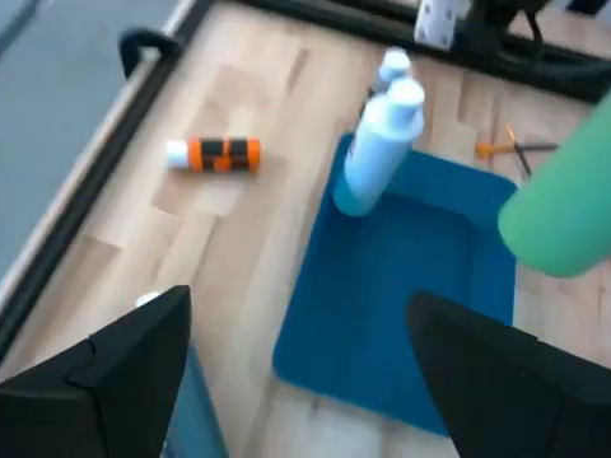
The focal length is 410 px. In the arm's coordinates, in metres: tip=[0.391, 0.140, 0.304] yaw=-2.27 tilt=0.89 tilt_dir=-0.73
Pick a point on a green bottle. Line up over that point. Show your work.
Green bottle: at (597, 180)
Spot straight below the gripper: (261, 424)
Offset right in the image ~ 0.106 m
Offset up in the image ~ 0.048 m
Image right, in the arm's axes = (cos(yaw), sin(yaw)) = (cos(-2.27), sin(-2.27)) = (-0.644, -0.765)
Image up, in the arm's axes = (-sin(yaw), cos(yaw)) = (0.765, -0.644)
Move = offset right * image right + offset up * image up = 0.106 * (-0.644, -0.765) + 0.048 * (0.765, -0.644) = (-0.032, -0.112) m
Goal = tip + move = (0.391, 0.140) + (-0.032, -0.112) = (0.359, 0.028) m
Length of the move = sqrt((-0.032)**2 + (-0.112)**2) = 0.116 m
Already lined up (within 0.02 m)? 0.116 >= 0.02, so no
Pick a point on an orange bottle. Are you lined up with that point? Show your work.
Orange bottle: at (215, 153)
Spot straight below the gripper: (261, 424)
Offset right in the image ~ -0.052 m
Offset up in the image ~ 0.256 m
Image right, in the arm's axes = (cos(yaw), sin(yaw)) = (cos(-2.27), sin(-2.27)) = (-0.644, -0.765)
Image up, in the arm's axes = (-sin(yaw), cos(yaw)) = (0.765, -0.644)
Move = offset right * image right + offset up * image up = -0.052 * (-0.644, -0.765) + 0.256 * (0.765, -0.644) = (0.229, -0.125) m
Goal = tip + move = (0.391, 0.140) + (0.229, -0.125) = (0.620, 0.015) m
Length of the move = sqrt(0.229**2 + (-0.125)**2) = 0.261 m
Lined up (within 0.02 m)? 0.261 >= 0.02, so no
